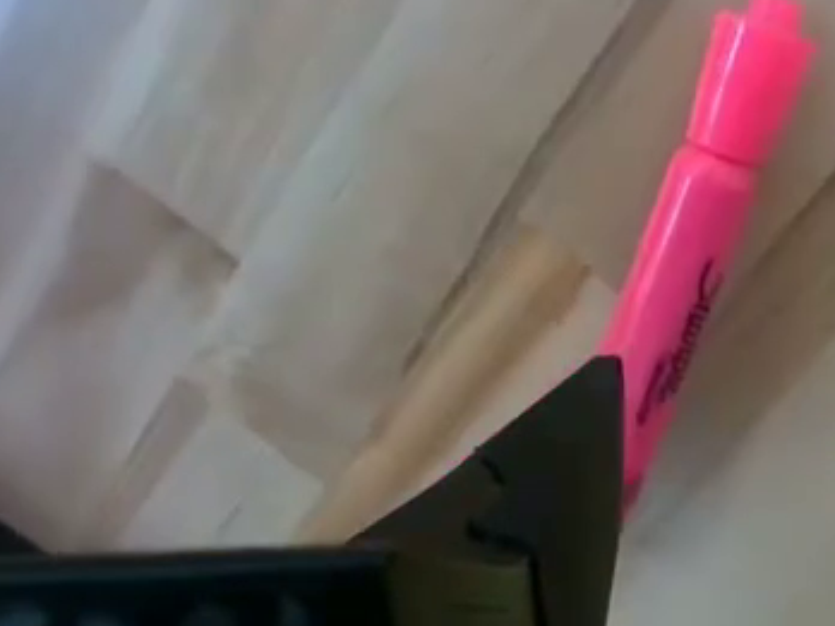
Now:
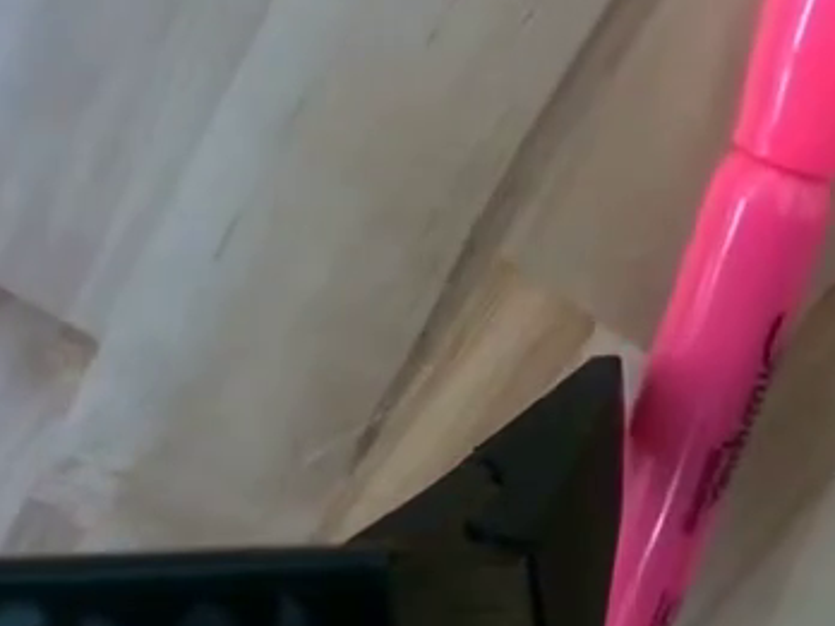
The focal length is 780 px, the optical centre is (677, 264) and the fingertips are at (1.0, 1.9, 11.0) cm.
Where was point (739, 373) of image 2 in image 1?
[682, 304]
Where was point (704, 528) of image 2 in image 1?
[654, 423]
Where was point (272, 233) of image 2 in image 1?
[365, 192]
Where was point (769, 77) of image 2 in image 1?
[709, 93]
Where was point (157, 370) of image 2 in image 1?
[275, 286]
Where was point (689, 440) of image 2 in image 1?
[645, 351]
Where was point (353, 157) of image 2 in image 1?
[425, 143]
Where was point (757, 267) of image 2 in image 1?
[697, 225]
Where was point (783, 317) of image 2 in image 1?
[714, 260]
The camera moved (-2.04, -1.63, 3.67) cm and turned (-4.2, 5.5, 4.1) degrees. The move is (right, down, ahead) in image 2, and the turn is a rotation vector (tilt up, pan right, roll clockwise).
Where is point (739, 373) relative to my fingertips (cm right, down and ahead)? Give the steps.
Match in image 1: (682, 304)
Lens distortion: small
With the camera's turn undone = (682, 304) rotated by (4.2, -5.5, -4.1) degrees = (608, 249)
Shift in x = 608 - 739 = -131 px
Pixels from centre = 608 - 677 = -69 px
Depth = (focal length * move right - pixels from centre * move ahead) / shift = (780 * (-2.04) - (-69) * 3.67) / (-131) = (-1591.2 - (-253.23)) / (-131) = -1337.97 / (-131) = 10.2 cm
Right of the camera = (x - centre x) * depth / focal length = (739 - 677) * 10.2 / 780 = 0.8 cm
Down from the camera = (y - centre y) * depth / focal length = (373 - 264) * 10.2 / 780 = 1.4 cm
From the fingertips = (right, down, depth) - fingertips = (0.8, 1.4, 10.2) - (1.0, 1.9, 11.0) = (-0.2, -0.5, -0.8) cm
Between the fingers? yes
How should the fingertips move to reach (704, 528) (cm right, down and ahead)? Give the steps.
Match in image 1: (654, 423)
Lens distortion: small
With the camera's turn undone = (654, 423) rotated by (4.2, -5.5, -4.1) degrees = (589, 369)
Shift in y = 369 - 528 = -159 px
Pixels from centre = 369 - 264 = 105 px
Depth = (focal length * move down - pixels from centre * move ahead) / shift = (780 * (-1.63) - 105 * 3.67) / (-159) = (-1271.4 - 385.35) / (-159) = -1656.75 / (-159) = 10.4 cm
Right of the camera = (x - centre x) * depth / focal length = (704 - 677) * 10.4 / 780 = 0.4 cm
Down from the camera = (y - centre y) * depth / focal length = (528 - 264) * 10.4 / 780 = 3.5 cm
From the fingertips = (right, down, depth) - fingertips = (0.4, 3.5, 10.4) - (1.0, 1.9, 11.0) = (-0.6, 1.6, -0.6) cm
Between the fingers? maybe
